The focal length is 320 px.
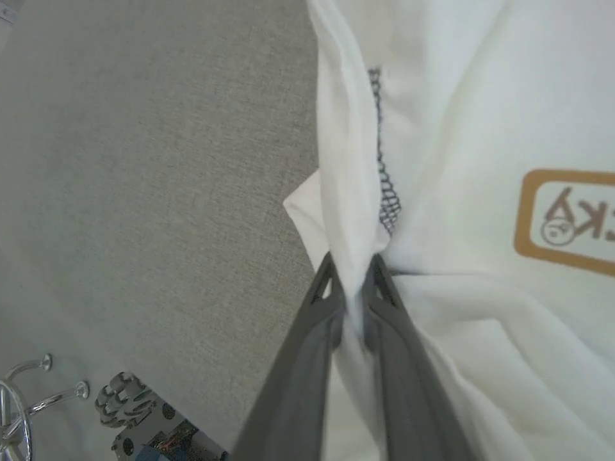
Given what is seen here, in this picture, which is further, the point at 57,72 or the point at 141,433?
the point at 141,433

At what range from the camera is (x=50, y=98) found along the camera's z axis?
9.69 inches

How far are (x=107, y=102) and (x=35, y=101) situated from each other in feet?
0.329

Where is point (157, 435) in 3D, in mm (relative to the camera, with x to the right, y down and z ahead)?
(-212, 292, 460)

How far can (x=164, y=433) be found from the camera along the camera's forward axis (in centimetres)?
45.7

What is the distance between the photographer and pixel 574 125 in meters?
0.092

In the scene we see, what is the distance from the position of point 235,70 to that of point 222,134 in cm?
3.2

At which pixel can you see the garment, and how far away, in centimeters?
(506, 97), 10.0 centimeters

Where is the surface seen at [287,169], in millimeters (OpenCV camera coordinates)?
(-9, -27, 141)

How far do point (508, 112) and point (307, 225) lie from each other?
0.276ft

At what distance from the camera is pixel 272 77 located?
14.6 centimetres

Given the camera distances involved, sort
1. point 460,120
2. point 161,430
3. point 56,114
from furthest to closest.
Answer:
point 161,430, point 56,114, point 460,120

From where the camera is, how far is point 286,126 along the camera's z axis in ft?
0.465

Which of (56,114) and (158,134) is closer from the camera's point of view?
(158,134)

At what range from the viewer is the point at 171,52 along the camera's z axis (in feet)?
0.595

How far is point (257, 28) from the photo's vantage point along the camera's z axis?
0.151 m

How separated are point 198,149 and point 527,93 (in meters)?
0.148

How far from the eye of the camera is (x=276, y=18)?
5.75 inches
